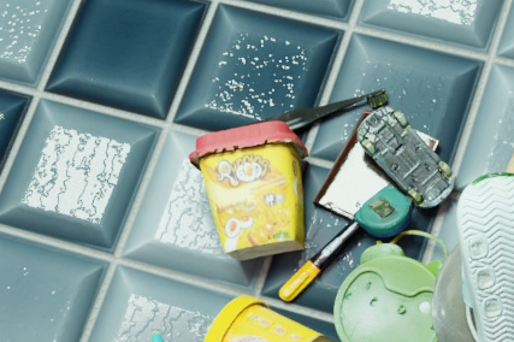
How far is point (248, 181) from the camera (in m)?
1.108
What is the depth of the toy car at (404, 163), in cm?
117.3
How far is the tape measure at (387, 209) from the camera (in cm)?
115.5
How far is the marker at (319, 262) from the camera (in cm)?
117.5
